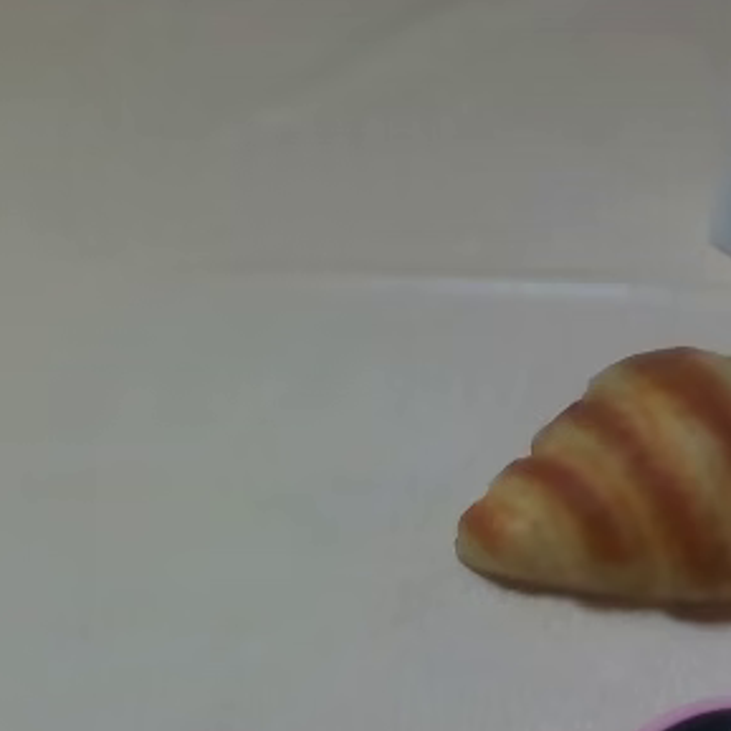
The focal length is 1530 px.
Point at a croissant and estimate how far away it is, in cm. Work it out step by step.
Position in the image: (701, 476)
Endpoints: (695, 603), (712, 353)
Span in the image = √((712 - 695)² + (603 - 353)²) = 251 px
Real span ≈ 6.8 cm
Depth = focal length · real span / span in the image = 1530 · 6.8 / 251 = 41.5 cm
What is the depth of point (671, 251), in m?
0.511
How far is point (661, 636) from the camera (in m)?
0.416
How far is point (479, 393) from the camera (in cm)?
47.1
